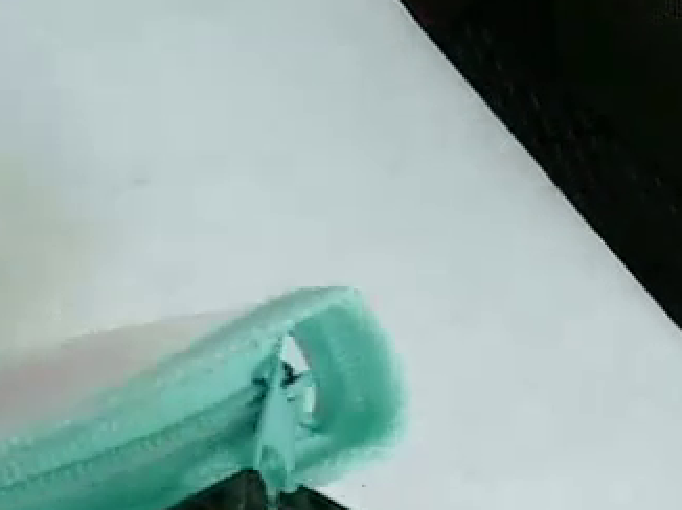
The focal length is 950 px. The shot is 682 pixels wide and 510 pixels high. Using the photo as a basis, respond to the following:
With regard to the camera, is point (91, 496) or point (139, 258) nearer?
point (91, 496)

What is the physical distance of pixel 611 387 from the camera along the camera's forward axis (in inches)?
16.10

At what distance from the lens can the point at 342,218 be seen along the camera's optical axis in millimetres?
388

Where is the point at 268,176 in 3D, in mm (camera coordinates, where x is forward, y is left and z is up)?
(382, 29, 31)

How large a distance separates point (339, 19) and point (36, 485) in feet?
1.06

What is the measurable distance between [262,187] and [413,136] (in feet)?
0.26

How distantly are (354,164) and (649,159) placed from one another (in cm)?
23.0

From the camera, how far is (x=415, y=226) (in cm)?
40.2

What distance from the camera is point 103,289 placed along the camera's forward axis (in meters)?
0.33

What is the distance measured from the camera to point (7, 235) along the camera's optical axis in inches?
12.79

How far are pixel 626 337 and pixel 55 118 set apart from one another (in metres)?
0.26

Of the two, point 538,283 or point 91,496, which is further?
point 538,283

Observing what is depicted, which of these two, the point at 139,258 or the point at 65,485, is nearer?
the point at 65,485

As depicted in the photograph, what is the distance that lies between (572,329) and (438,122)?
0.11 meters

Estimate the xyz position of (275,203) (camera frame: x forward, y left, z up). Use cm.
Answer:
(37.7, 2.6, 2.0)

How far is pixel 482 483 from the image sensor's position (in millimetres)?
362

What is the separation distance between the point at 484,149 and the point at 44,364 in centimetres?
22.3

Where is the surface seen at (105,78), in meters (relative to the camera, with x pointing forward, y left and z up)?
(0.369, 0.091, 0.068)

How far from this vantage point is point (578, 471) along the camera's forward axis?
1.259 ft

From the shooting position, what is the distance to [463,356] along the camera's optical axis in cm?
38.4

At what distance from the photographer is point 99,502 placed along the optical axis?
15.2cm
